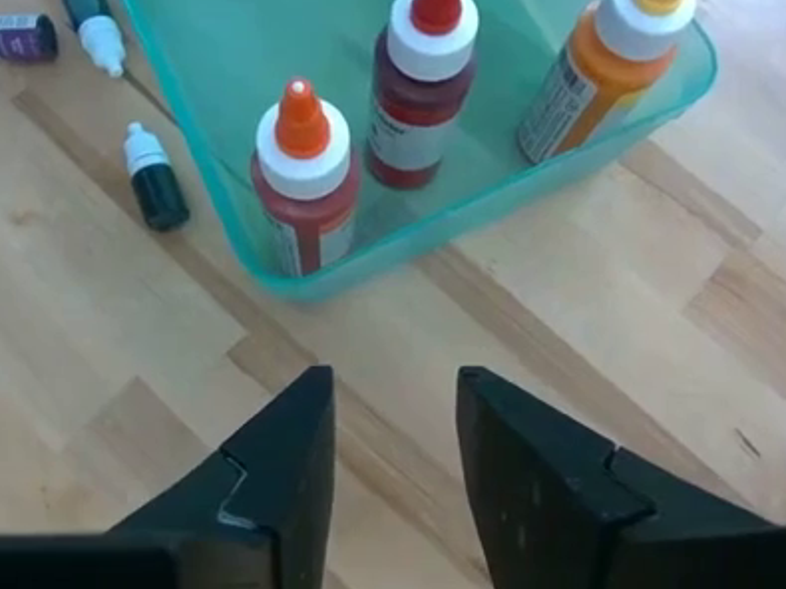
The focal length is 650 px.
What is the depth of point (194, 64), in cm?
29.9
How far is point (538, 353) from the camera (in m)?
0.27
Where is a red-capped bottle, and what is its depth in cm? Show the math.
Location: (422, 68)
Endpoints: (374, 63), (473, 72)
Apparent size = √((473 − 374)² + (72 − 63)²) = 99 px
Physical size ≈ 3.2 cm
Depth = focal length × physical size ÷ apparent size = 650 × 3.2 ÷ 99 = 21.0 cm
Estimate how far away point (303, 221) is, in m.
0.20
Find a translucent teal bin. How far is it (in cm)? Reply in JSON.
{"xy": [259, 8], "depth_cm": 30.7}
